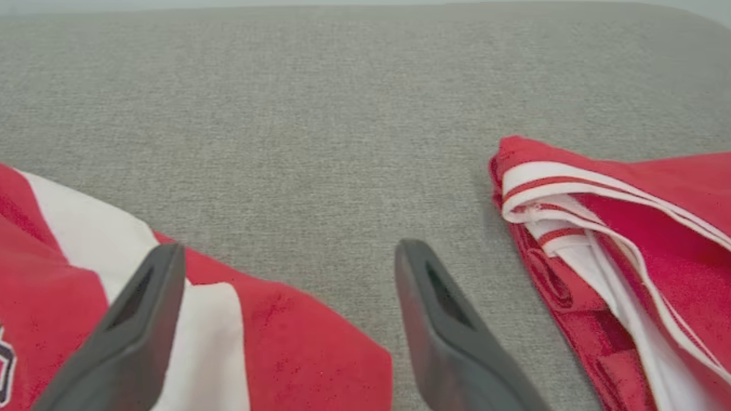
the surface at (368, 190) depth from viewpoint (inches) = 9.6
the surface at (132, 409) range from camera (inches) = 3.0
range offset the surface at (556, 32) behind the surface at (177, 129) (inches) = 4.4
